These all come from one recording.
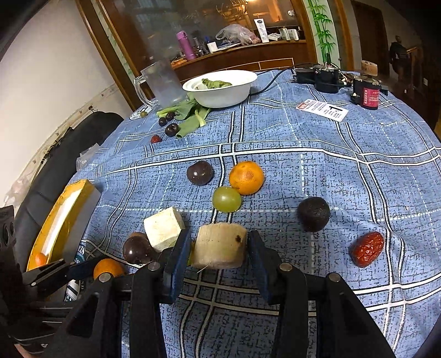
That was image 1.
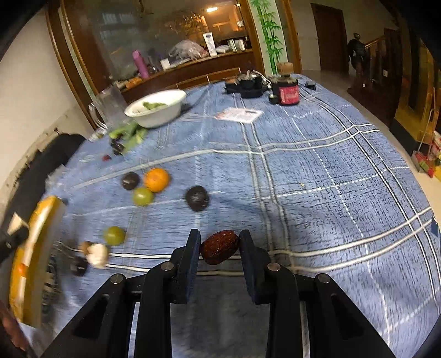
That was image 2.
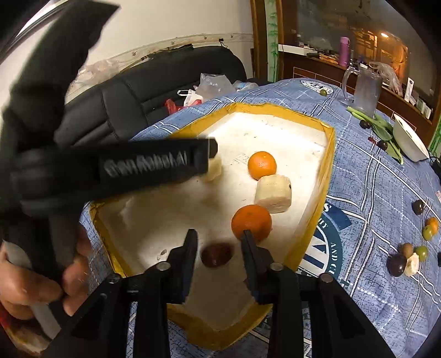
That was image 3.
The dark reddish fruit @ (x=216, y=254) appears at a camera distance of 0.140m.
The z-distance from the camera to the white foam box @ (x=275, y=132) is 0.261m.
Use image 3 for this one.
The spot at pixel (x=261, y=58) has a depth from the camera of 1.132m.
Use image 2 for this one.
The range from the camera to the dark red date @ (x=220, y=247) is 0.111m.
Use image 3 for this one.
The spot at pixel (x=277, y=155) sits 0.229m from the camera.
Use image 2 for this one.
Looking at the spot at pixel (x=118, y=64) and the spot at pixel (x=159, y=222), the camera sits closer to the spot at pixel (x=159, y=222).
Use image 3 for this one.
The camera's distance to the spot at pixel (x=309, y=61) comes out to 0.774m.
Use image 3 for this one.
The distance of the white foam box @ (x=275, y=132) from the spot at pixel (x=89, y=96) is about 0.948m.
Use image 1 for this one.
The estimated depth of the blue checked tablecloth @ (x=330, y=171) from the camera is 0.136m.
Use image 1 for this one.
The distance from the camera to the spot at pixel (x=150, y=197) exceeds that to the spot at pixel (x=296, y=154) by 0.052m.
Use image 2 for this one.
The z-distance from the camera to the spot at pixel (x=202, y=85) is 0.909m.
